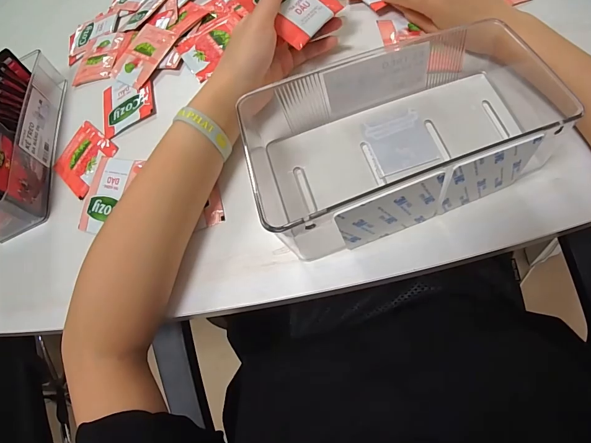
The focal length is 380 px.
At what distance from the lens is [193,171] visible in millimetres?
268

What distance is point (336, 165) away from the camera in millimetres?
288

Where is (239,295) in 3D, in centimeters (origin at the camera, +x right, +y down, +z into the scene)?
(-4.1, 5.4, 27.5)

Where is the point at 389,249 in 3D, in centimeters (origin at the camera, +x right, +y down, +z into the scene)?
(6.6, 2.0, 26.3)

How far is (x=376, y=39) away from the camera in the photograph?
31.8 centimetres

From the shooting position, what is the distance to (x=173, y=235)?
0.258 metres

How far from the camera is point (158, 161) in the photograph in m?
0.256

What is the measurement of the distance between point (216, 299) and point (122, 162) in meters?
0.166

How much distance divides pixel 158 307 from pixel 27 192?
202 mm

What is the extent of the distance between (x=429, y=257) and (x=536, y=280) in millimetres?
829

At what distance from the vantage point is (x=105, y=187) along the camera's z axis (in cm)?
32.9

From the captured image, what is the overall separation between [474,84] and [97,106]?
0.390 m

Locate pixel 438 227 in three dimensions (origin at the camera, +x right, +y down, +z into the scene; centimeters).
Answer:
(10.1, 0.5, 25.9)

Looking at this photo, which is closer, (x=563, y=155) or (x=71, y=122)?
(x=563, y=155)

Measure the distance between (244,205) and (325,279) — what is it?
8.6 cm

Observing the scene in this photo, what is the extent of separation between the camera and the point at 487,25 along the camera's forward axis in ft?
0.806

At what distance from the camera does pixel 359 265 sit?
10.38 inches

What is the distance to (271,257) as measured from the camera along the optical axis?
0.281 meters

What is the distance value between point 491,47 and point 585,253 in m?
0.287
